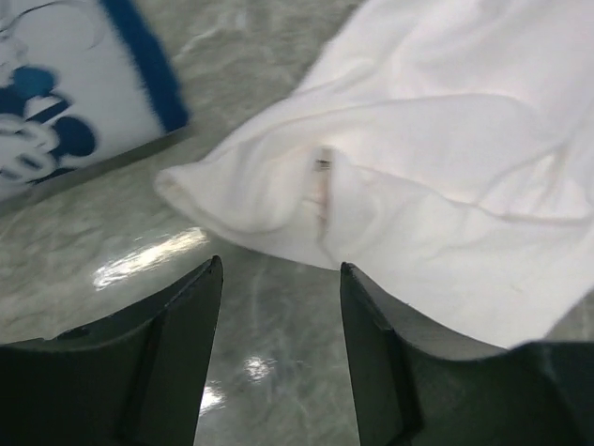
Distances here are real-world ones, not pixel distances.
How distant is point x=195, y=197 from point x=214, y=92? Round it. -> Close to 9 cm.
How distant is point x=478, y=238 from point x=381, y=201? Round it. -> Close to 11 cm.
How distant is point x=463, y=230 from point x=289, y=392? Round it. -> Close to 22 cm.
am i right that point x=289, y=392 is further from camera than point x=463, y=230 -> No
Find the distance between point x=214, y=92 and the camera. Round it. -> Depth: 30 cm.
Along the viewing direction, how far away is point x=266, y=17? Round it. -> 32 cm, roughly.
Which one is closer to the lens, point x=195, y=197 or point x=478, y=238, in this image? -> That would be point x=195, y=197.
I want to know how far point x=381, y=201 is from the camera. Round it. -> About 33 cm from the camera.
